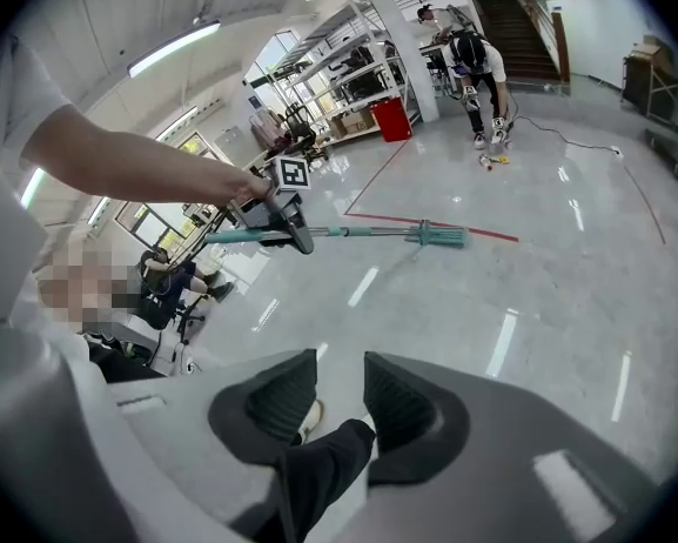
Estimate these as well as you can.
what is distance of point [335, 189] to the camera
Depth: 167.5 centimeters.
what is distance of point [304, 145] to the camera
Depth: 209.6 centimeters.
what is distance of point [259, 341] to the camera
Depth: 102.2 centimeters.
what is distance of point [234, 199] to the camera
Depth: 26.4 centimeters.
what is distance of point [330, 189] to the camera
Depth: 171.7 centimeters.
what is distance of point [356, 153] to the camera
Depth: 197.9 centimeters.
